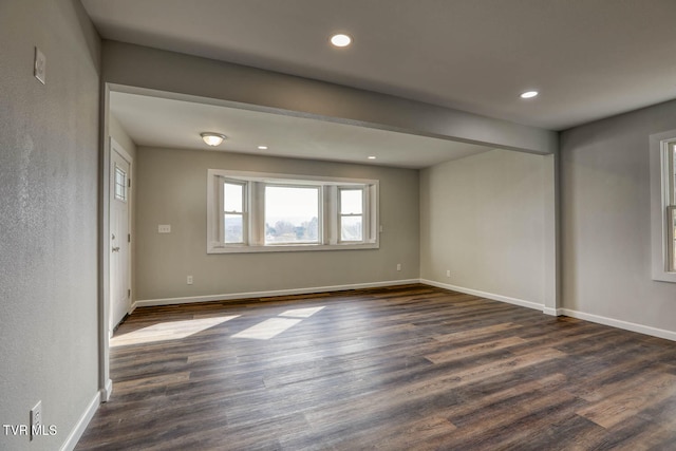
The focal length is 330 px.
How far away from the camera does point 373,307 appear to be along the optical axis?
480 cm

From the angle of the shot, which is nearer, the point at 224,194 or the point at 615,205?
the point at 615,205

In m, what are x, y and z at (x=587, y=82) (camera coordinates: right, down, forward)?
(2.18, -1.25, 2.87)

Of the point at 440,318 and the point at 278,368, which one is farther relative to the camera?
the point at 440,318

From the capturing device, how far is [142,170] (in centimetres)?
486

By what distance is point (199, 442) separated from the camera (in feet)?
5.95

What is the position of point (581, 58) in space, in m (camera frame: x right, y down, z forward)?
(1.83, -1.25, 2.46)

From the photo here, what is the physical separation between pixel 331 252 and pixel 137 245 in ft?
10.2

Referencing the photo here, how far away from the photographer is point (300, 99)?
8.95ft

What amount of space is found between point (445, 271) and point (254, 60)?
5165 millimetres

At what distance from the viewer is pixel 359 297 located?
18.2 ft

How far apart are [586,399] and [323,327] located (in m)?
2.47

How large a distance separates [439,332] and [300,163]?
11.8ft

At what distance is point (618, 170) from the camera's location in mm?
3750

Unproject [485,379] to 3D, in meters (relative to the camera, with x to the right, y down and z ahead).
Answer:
(1.14, 1.20, 2.54)

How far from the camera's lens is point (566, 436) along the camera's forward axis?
1.85m

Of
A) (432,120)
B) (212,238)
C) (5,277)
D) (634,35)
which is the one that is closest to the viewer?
(5,277)

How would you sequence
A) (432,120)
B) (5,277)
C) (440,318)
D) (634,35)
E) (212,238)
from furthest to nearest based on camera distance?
(212,238), (440,318), (432,120), (634,35), (5,277)

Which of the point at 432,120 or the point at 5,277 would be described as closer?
the point at 5,277

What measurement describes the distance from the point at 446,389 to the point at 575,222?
3118 millimetres

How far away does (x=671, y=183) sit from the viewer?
341 cm

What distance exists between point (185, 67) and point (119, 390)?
2388mm

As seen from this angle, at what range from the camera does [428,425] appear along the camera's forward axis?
6.46ft
